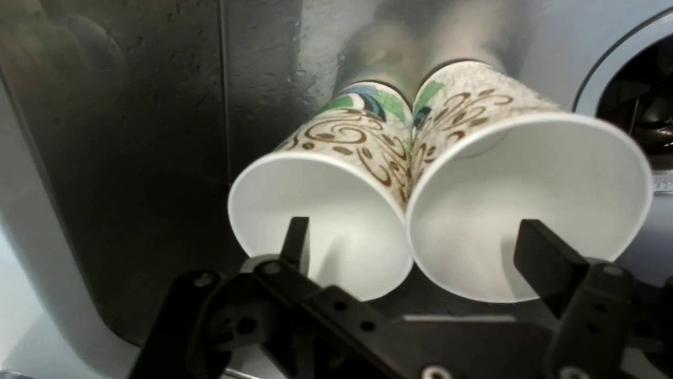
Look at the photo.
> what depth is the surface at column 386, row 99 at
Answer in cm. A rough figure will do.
Approximately 22 centimeters.
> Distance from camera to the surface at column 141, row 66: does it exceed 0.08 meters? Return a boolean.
true
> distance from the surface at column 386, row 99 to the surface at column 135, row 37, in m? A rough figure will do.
~0.13 meters
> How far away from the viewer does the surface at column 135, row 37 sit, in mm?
Close to 177 millimeters.
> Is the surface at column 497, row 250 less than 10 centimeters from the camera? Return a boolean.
false
